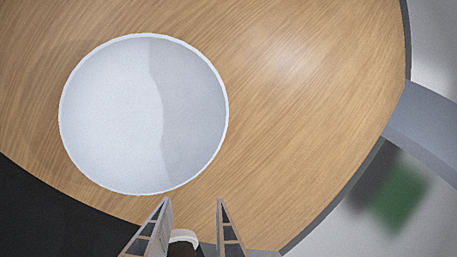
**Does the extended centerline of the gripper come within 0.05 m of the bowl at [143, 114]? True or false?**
false

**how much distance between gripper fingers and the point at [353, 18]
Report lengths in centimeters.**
around 41.9 cm

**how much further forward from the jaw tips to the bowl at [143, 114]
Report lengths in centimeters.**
around 11.0 cm

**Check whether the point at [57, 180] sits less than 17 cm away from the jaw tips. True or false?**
false

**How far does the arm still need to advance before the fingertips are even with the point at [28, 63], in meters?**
around 0.059 m

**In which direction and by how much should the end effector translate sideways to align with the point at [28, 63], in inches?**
7.1 in to the left

